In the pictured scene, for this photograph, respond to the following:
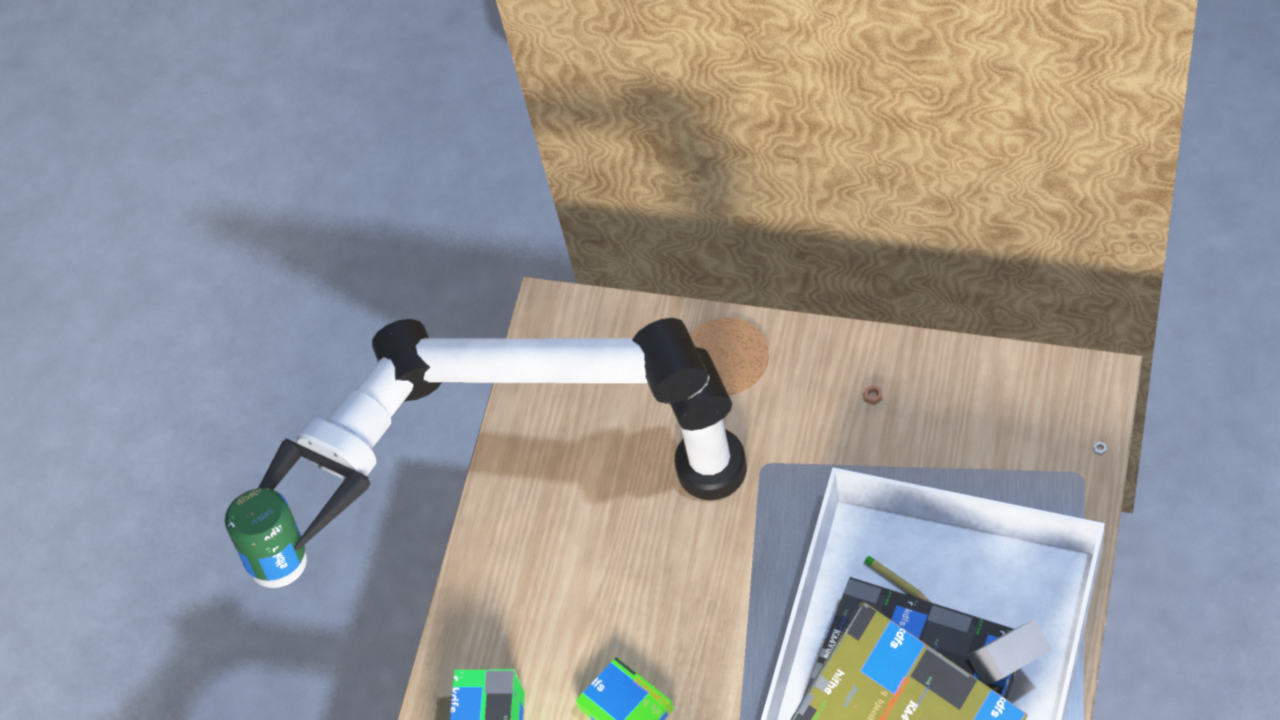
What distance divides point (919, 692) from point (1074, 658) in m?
0.177

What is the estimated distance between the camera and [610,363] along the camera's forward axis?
247.4 centimetres

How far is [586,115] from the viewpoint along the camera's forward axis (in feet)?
9.240

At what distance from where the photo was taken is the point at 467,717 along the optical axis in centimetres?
252.2

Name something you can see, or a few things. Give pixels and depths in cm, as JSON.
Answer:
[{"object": "coaster", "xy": [734, 351], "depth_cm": 277.9}, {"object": "nut", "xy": [874, 399], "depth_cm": 271.8}]

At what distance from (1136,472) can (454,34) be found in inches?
55.71

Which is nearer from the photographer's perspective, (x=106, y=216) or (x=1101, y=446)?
(x=1101, y=446)

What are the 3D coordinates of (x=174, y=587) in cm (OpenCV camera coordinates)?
(-69.8, 34.1, 355.1)

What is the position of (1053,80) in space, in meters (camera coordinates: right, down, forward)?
(0.446, -0.302, 2.554)

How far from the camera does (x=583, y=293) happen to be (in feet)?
9.350

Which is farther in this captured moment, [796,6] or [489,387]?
[489,387]

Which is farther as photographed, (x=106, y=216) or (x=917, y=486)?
(x=106, y=216)

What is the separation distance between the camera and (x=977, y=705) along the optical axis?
7.965ft

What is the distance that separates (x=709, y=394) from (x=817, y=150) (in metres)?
0.412

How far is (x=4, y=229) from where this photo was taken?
3.918 meters

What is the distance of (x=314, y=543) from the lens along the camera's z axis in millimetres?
3557

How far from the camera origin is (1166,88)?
2523mm

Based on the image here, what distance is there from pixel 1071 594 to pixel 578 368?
1.954 ft
